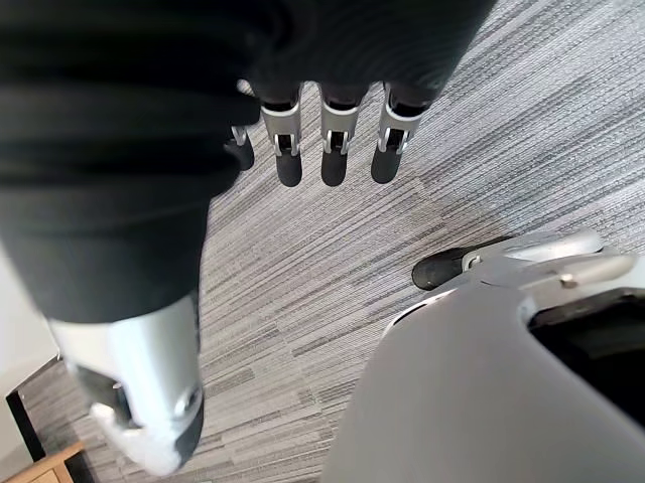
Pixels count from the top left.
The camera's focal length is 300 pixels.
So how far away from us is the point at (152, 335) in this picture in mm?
64
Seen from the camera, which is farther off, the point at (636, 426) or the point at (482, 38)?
point at (482, 38)
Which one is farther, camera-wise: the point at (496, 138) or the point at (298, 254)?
point at (298, 254)
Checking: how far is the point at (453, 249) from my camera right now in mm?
547
